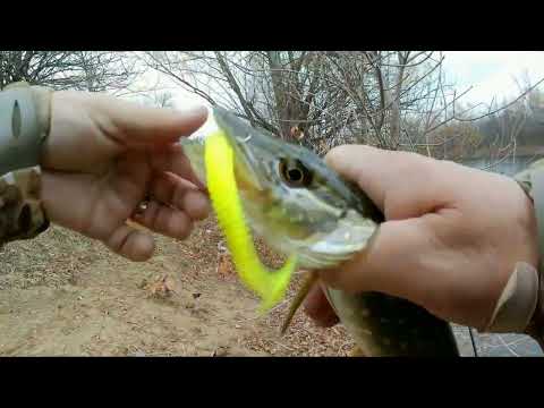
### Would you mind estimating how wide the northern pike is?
7.5 cm

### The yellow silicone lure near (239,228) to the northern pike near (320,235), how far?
4.2 cm

